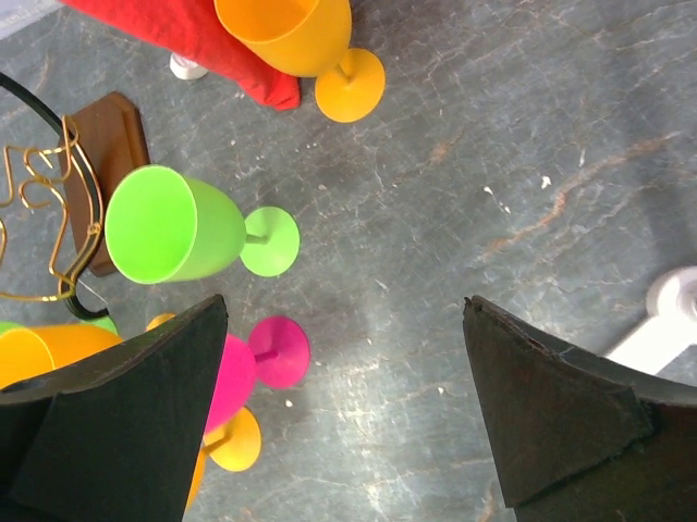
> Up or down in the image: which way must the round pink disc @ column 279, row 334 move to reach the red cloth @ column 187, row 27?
up
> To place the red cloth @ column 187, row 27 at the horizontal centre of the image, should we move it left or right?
right
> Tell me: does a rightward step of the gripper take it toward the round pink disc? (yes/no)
no
